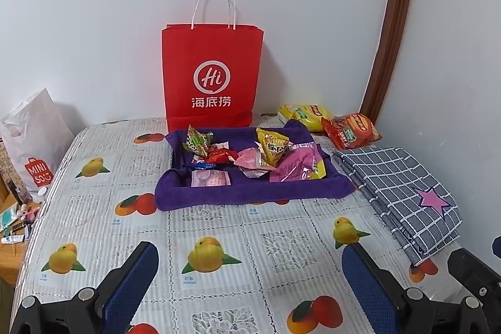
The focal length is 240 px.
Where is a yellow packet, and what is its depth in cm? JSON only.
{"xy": [304, 112], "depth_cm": 65.1}
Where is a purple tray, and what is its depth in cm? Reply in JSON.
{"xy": [254, 190], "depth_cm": 41.6}
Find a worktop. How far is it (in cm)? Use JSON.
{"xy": [224, 238], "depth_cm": 36.3}
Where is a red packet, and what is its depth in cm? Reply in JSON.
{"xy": [352, 129], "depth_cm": 61.4}
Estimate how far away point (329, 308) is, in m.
0.281
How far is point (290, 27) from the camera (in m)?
0.564
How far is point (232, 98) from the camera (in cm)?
55.7
